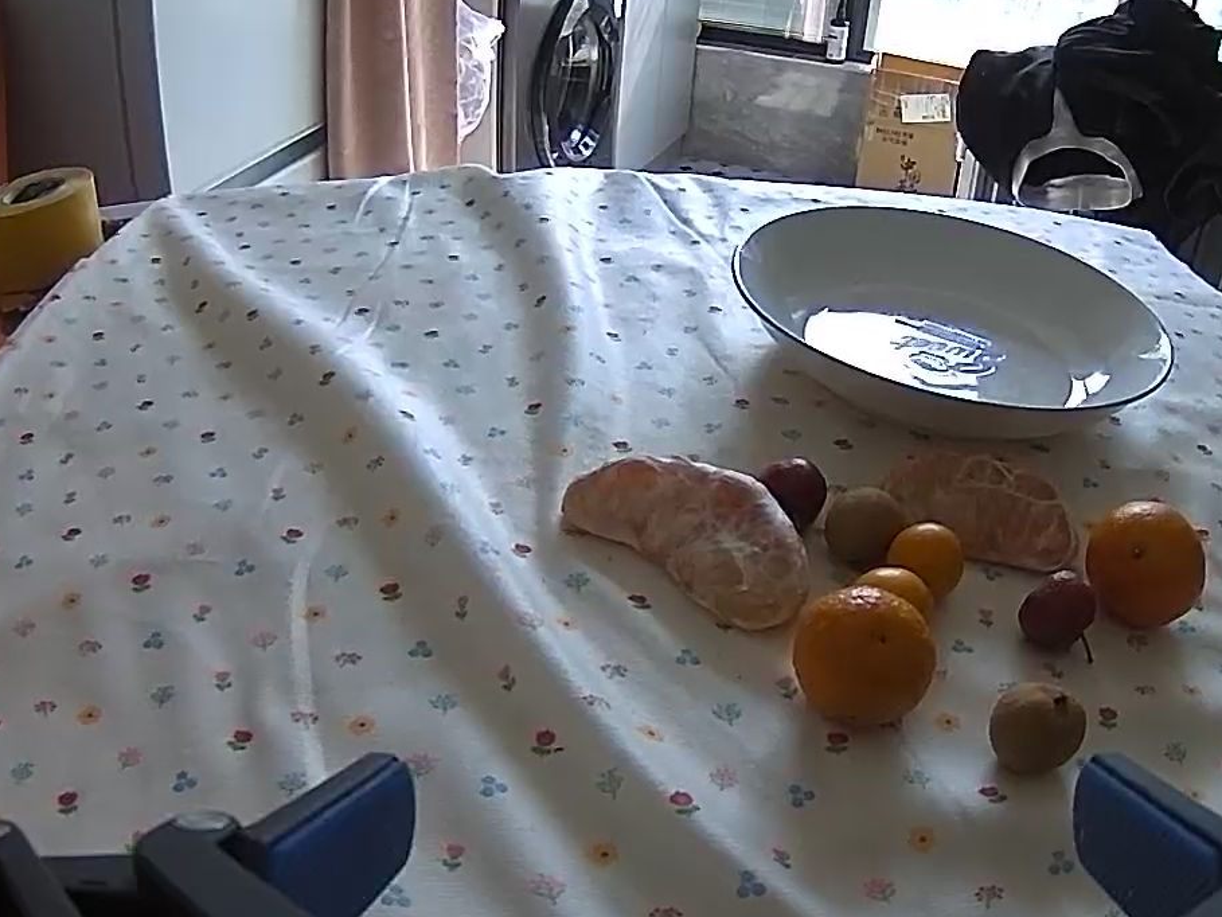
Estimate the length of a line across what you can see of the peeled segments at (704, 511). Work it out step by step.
Real size ≈ 4.3 cm
Endpoints: (666, 575), (730, 470)
Size in pixels = √((730 − 666)² + (575 − 470)²) = 123 px
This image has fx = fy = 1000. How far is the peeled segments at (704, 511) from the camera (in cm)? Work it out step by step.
Distance = focal length × real size ÷ size in pixels = 1000 × 4.3 ÷ 123 = 35.0 cm
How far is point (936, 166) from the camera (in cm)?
249.7
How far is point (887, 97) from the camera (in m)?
2.476
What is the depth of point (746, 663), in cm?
30.3
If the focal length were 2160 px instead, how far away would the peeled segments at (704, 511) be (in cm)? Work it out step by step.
Distance = focal length × real size ÷ size in pixels = 2160 × 4.3 ÷ 123 = 75.5 cm
